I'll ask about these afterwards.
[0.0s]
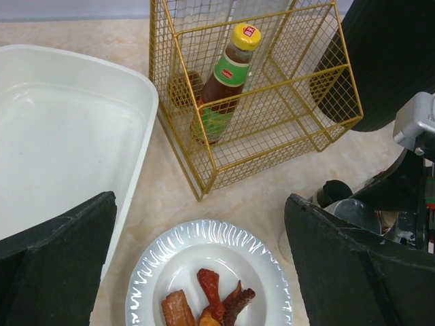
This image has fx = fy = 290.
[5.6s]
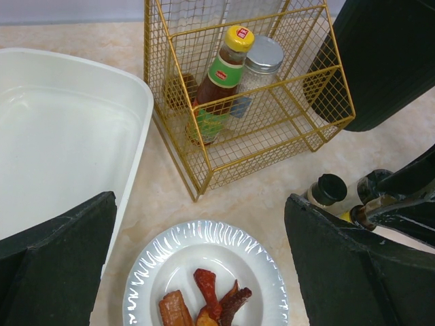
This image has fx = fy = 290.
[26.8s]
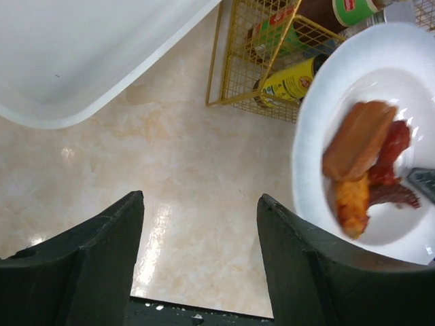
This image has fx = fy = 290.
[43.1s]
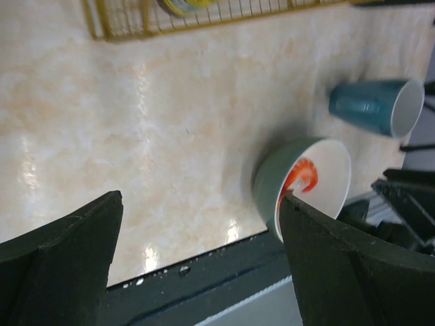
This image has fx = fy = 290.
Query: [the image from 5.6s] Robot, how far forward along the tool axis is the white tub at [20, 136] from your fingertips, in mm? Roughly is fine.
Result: The gripper's remaining advance to be level with the white tub at [20, 136] is 250 mm.
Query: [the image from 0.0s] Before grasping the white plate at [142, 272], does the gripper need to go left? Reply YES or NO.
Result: YES
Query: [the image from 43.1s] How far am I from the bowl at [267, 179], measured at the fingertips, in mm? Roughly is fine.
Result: Measured at the fingertips, my distance to the bowl at [267, 179] is 242 mm.
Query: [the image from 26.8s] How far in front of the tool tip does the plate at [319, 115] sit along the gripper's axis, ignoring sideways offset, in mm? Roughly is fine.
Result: The axial distance from the jaws to the plate at [319, 115] is 73 mm.
